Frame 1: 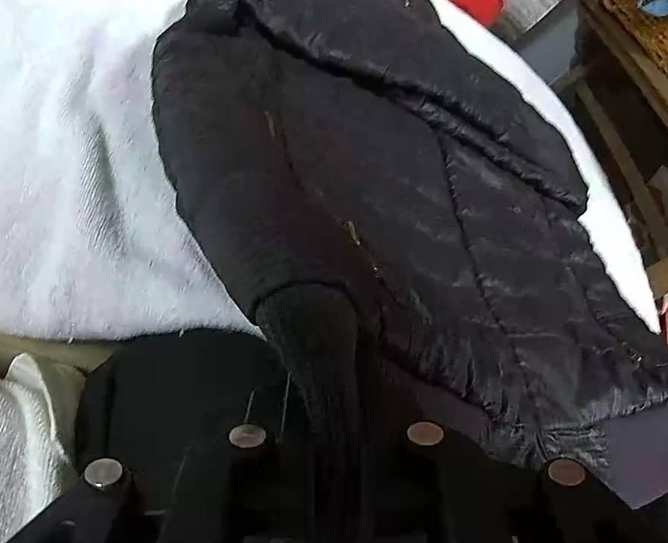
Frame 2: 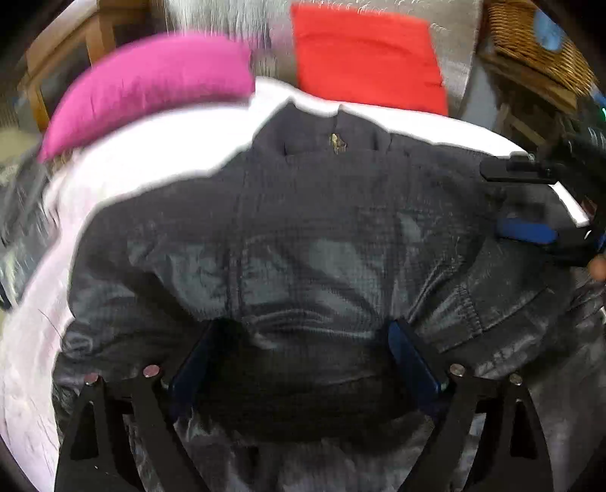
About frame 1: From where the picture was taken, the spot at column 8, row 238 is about 0.18 m away.
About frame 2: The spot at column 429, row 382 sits 0.06 m from the camera.
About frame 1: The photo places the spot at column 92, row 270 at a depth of 0.20 m.
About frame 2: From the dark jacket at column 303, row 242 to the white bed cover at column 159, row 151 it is 0.25 m.
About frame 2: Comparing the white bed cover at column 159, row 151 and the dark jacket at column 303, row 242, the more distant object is the white bed cover.
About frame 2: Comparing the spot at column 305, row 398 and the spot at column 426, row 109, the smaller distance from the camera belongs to the spot at column 305, row 398.
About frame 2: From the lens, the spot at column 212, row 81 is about 0.20 m away.
